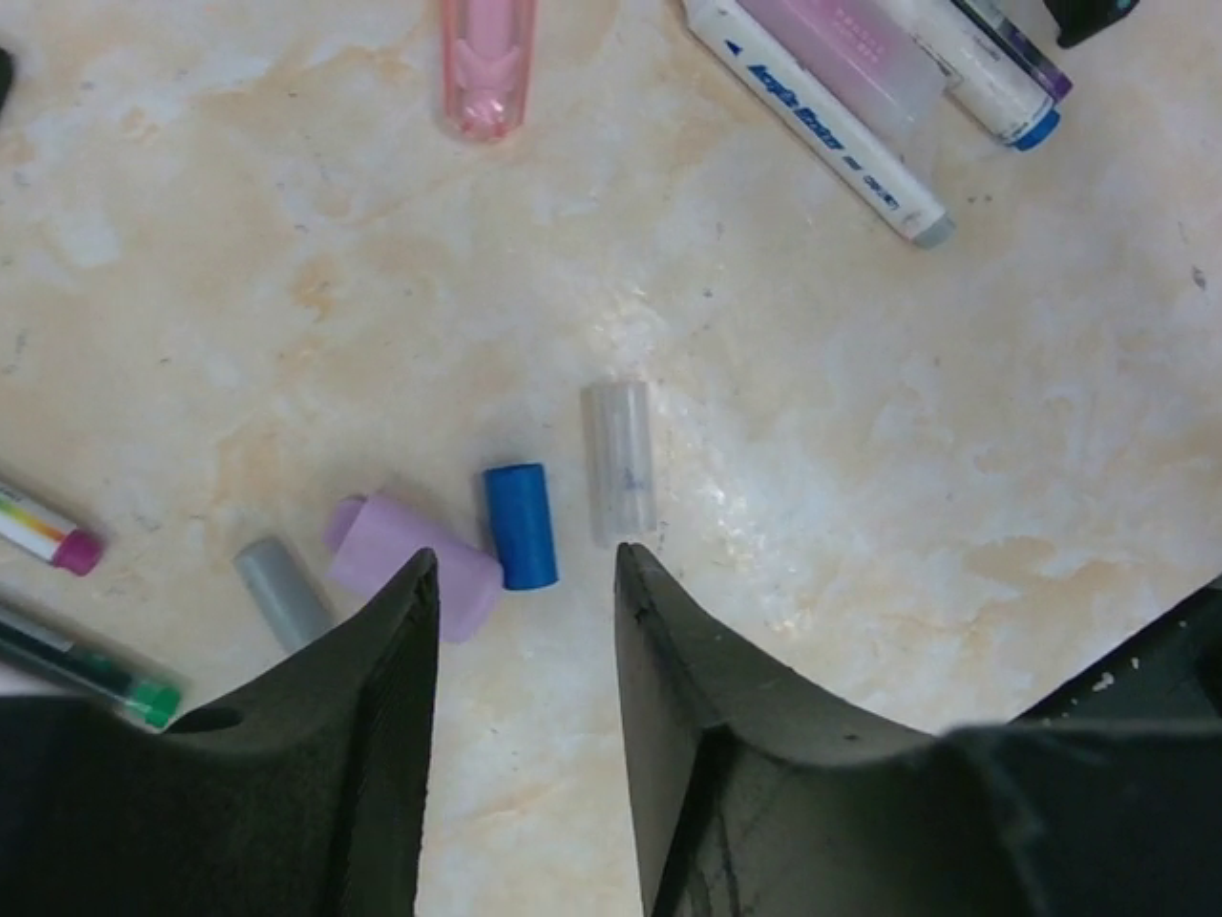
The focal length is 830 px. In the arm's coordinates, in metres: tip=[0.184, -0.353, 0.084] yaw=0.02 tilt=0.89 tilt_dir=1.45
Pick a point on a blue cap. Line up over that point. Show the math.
Blue cap: at (516, 486)
Where the gripper would land: (492, 537)
Offset right in the picture ≈ 0.005 m
Offset up in the picture ≈ 0.013 m
Picture right, in the arm's axes = (cos(yaw), sin(yaw)) = (cos(0.02), sin(0.02)) = (1.000, 0.020)
Picture up, in the arm's axes = (-sin(yaw), cos(yaw)) = (-0.020, 1.000)
Move = offset right × picture right + offset up × picture up = 0.005 × (1.000, 0.020) + 0.013 × (-0.020, 1.000) = (0.005, 0.013) m
Goal = tip + move = (0.184, -0.353) + (0.005, 0.013) = (0.189, -0.340) m
Distance to move = √(0.005² + 0.013²) = 0.014 m
Lined up before moving (within 0.02 m)? 0.014 < 0.02, so yes
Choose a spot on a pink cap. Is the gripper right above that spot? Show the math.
Pink cap: at (375, 535)
Where the gripper would land: (492, 537)
Offset right in the picture ≈ -0.029 m
Offset up in the picture ≈ 0.002 m
Picture right, in the arm's axes = (cos(yaw), sin(yaw)) = (cos(0.02), sin(0.02)) = (1.000, 0.020)
Picture up, in the arm's axes = (-sin(yaw), cos(yaw)) = (-0.020, 1.000)
Move = offset right × picture right + offset up × picture up = -0.029 × (1.000, 0.020) + 0.002 × (-0.020, 1.000) = (-0.029, 0.001) m
Goal = tip + move = (0.184, -0.353) + (-0.029, 0.001) = (0.155, -0.352) m
Distance to move = √((-0.029)² + 0.001²) = 0.029 m
Lined up (within 0.02 m)? 0.029 ≥ 0.02, so no
